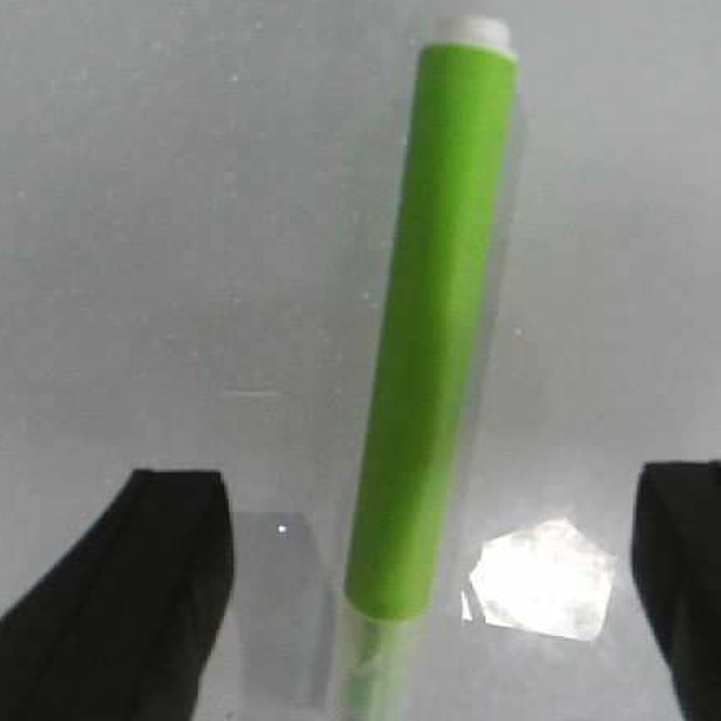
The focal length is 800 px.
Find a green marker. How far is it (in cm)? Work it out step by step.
Position in the image: (465, 71)
Endpoints: (390, 619), (474, 16)
Apparent span = √((474 − 390)² + (619 − 16)²) = 609 px
Real span ≈ 9.8 cm
Depth = focal length × real span / apparent span = 800 × 9.8 / 609 = 12.9 cm
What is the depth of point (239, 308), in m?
0.139
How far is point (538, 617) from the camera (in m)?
0.144
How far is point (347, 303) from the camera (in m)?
0.139
